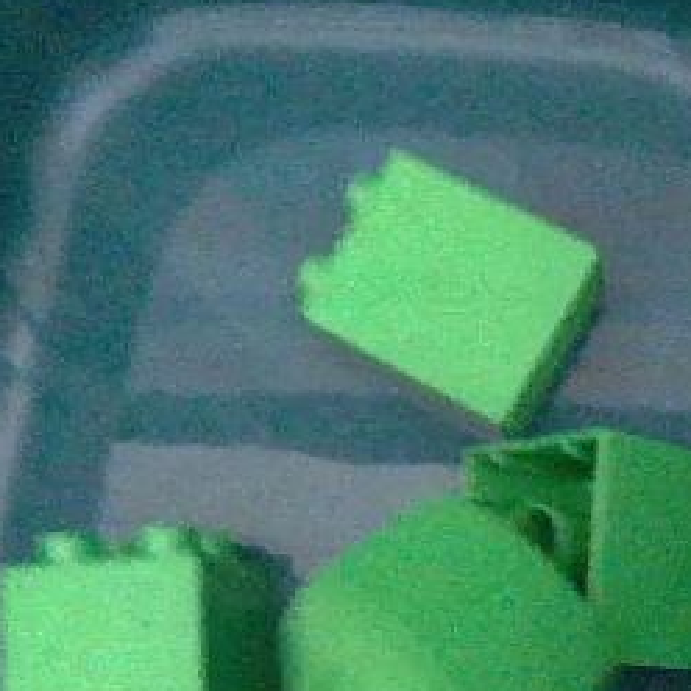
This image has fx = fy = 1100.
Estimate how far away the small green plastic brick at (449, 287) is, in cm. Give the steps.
Physical span ~ 3.2 cm
Edges: (403, 373), (497, 199)
Span in the image = sqrt((497 - 403)**2 + (373 - 199)**2) = 198 px
Depth = focal length * physical span / span in the image = 1100 * 3.2 / 198 = 17.8 cm
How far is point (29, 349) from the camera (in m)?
0.198
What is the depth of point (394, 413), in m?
0.187
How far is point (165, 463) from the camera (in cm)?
19.3
